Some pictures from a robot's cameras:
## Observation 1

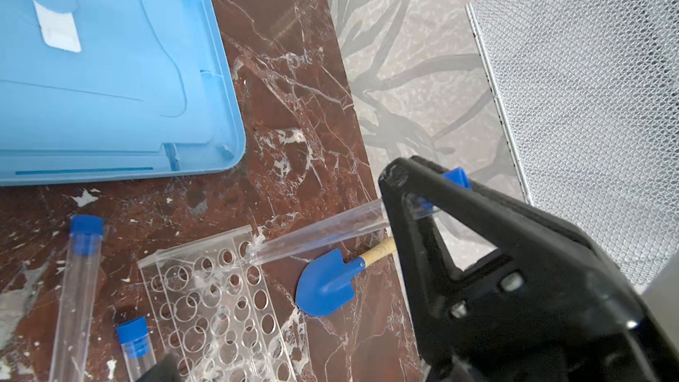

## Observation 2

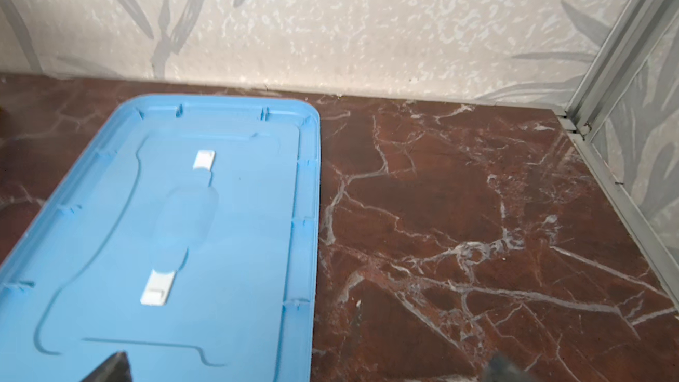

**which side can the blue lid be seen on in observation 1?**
Left

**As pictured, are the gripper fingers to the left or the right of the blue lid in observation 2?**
Right

